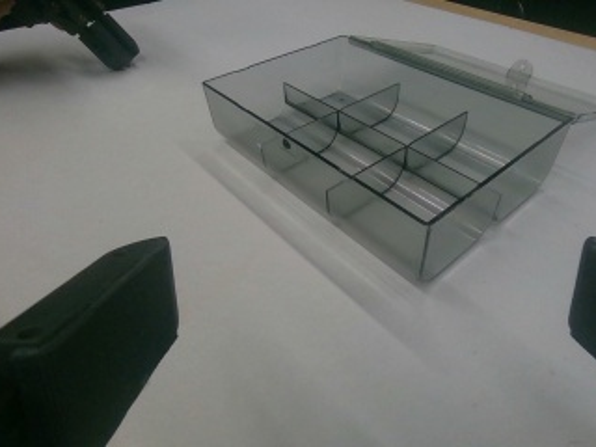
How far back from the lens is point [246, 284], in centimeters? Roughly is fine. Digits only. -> 20
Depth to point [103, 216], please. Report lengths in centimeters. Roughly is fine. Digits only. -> 24
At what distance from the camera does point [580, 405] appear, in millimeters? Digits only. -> 141
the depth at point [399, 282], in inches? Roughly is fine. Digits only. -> 7
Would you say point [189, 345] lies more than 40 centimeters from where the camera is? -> nope
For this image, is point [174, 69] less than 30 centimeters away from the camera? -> nope
